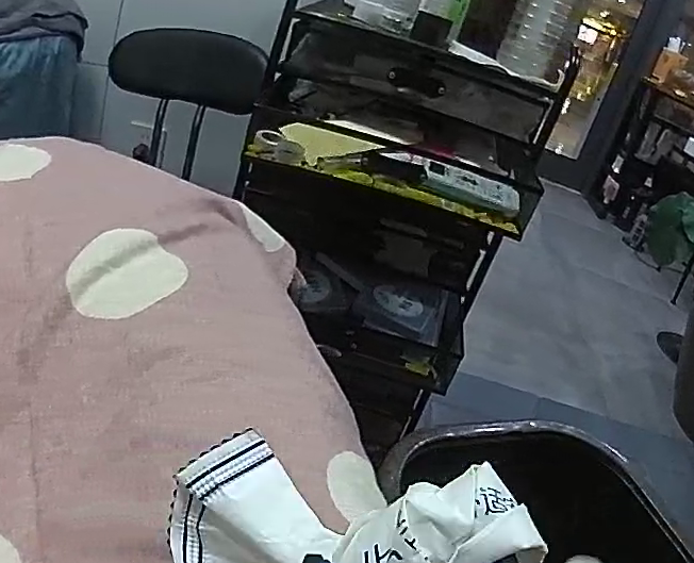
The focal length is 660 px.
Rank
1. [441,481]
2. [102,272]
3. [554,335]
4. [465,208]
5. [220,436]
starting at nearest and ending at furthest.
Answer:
[220,436], [102,272], [441,481], [465,208], [554,335]

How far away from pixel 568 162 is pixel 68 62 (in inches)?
153.27

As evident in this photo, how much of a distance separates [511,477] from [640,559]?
10.9cm

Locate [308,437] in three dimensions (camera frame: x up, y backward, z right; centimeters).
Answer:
(-6.7, -27.6, -1.7)

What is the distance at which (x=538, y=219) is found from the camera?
11.663ft

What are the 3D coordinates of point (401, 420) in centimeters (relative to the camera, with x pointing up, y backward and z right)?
(-21.4, -98.9, 8.4)

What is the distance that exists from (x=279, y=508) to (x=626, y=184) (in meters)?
4.315

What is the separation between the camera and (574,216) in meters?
3.855

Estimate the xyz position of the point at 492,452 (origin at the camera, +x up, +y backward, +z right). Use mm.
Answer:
(-111, -409, 95)

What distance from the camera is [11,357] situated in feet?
0.975

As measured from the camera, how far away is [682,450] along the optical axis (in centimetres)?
163.6

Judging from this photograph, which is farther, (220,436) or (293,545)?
(220,436)

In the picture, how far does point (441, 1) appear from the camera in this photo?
0.801 metres

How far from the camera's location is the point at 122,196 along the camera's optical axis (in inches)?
16.27

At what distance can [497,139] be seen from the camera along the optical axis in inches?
32.03

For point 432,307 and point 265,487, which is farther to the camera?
point 432,307

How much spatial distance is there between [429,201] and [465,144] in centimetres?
16.7

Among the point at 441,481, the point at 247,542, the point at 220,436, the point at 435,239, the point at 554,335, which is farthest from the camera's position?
the point at 554,335

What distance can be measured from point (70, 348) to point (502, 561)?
0.254 m

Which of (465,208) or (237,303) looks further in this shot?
(465,208)

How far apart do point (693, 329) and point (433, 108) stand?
1.677 m

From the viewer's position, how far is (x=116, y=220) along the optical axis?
0.378 meters

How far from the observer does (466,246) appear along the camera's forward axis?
868mm
